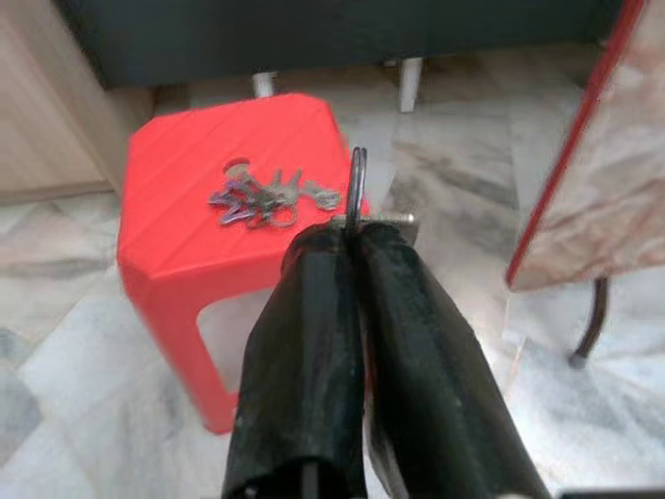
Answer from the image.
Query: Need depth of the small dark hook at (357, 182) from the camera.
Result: Its depth is about 3.7 in.
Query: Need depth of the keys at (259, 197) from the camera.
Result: Its depth is about 17.1 in.
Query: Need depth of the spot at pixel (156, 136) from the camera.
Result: Its depth is about 20.6 in.
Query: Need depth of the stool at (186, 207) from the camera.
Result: Its depth is about 17.5 in.
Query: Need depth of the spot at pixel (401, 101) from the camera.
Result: Its depth is about 47.6 in.
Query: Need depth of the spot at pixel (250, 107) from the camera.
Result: Its depth is about 21.6 in.
